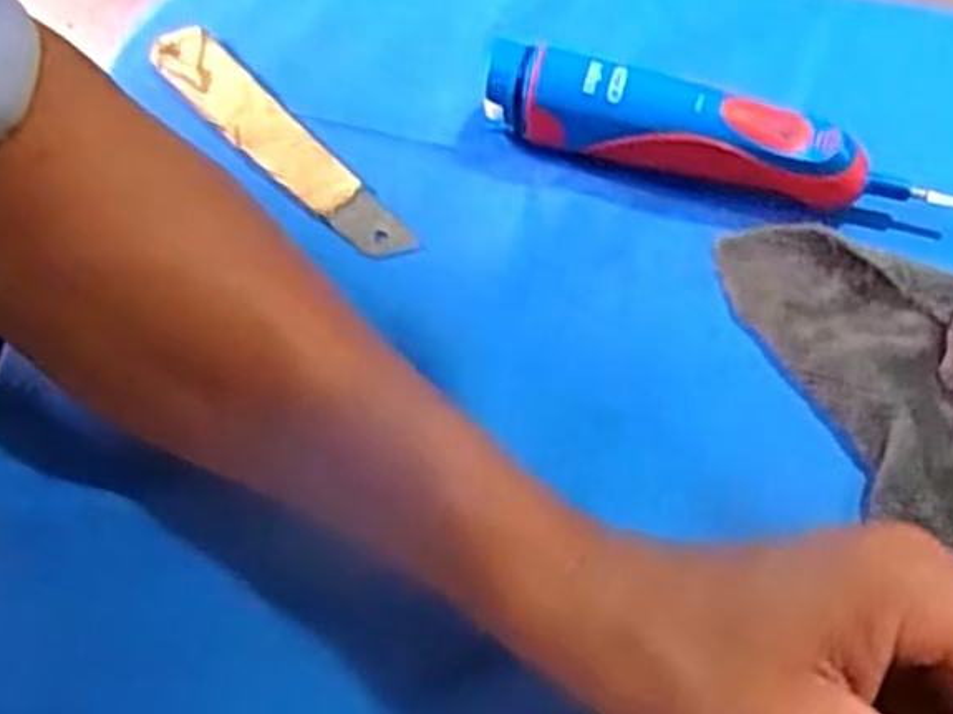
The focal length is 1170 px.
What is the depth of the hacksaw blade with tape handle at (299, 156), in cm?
41.4
